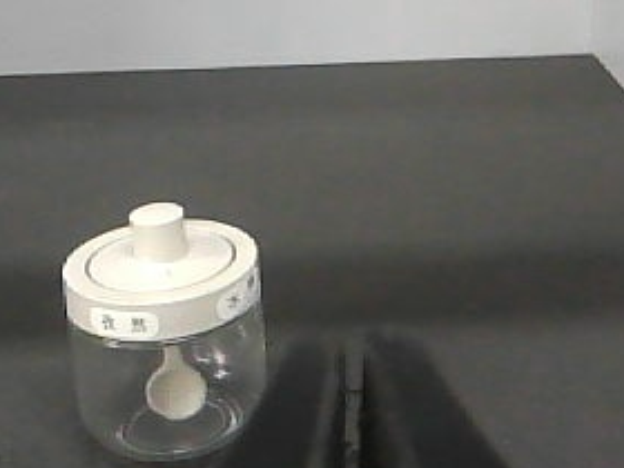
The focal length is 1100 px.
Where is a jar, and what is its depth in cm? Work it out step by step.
Location: (161, 288)
Edge pixels: (155, 203), (177, 467)
Size in pixels = √((177 - 155)² + (467 - 203)²) = 265 px
Actual size ≈ 11.2 cm
Depth = focal length · actual size / size in pixels = 1100 · 11.2 / 265 = 46.5 cm
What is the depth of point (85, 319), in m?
0.43
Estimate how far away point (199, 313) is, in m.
0.42
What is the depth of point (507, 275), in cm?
60.9
